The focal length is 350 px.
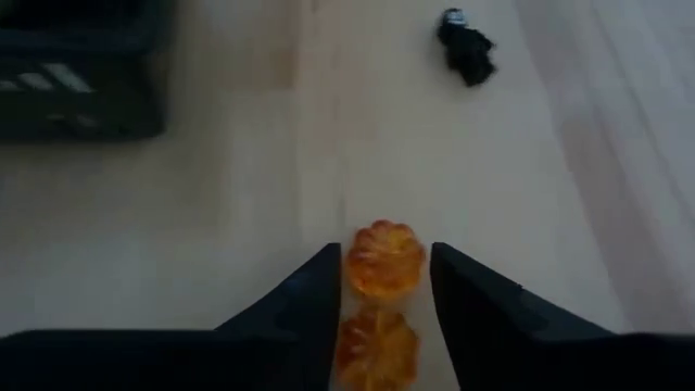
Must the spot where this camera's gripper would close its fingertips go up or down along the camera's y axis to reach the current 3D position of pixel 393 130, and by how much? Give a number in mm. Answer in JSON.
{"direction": "up", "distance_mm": 43}

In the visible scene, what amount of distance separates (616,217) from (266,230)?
0.434ft

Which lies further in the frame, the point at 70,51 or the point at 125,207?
the point at 125,207

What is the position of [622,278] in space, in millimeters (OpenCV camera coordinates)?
(98, 29, 127)

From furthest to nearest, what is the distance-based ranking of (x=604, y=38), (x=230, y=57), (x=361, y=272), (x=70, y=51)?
(x=604, y=38)
(x=230, y=57)
(x=361, y=272)
(x=70, y=51)

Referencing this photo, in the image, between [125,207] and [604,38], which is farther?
[604,38]

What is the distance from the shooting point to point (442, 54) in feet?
0.499

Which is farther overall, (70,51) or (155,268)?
(155,268)

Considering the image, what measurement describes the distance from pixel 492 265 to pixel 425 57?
0.089 meters

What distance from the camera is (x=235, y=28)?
0.447 feet

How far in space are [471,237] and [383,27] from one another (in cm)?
9.6

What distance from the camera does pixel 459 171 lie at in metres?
0.131

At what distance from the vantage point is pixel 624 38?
18.3 centimetres

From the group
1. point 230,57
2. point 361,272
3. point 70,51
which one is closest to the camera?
point 70,51

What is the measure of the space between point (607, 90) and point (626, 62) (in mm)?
27

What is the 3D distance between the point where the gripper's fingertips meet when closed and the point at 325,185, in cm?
3.1

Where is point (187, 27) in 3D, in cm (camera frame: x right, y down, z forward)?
(-6.1, -6.4, 13.2)

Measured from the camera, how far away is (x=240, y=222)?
4.26 inches

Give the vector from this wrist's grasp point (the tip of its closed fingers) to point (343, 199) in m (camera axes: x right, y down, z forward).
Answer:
(-0.013, -0.018, 0.008)

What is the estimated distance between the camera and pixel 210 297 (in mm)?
98

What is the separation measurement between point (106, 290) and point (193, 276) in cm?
2.2

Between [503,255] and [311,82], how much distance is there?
0.306 feet

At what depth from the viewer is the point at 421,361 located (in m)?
0.102

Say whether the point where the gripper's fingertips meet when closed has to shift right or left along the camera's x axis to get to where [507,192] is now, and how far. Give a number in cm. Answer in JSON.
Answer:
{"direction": "right", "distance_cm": 4.8}

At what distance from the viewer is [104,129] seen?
10.0 centimetres

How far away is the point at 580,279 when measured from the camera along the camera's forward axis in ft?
0.405

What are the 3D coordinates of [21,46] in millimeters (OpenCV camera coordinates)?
(-64, -30, 69)
